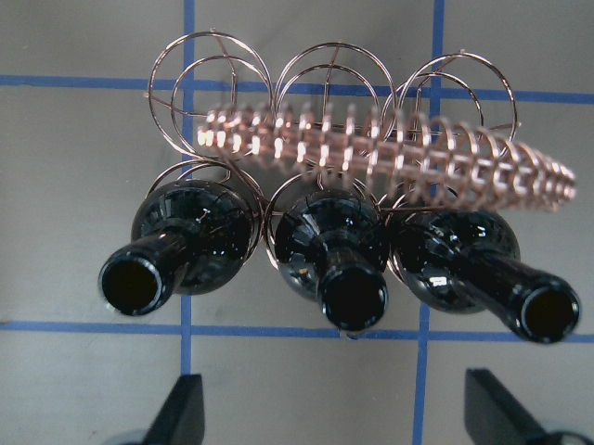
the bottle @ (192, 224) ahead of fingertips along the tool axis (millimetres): 74
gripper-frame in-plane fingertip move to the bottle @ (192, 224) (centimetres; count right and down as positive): -6.9, -5.1
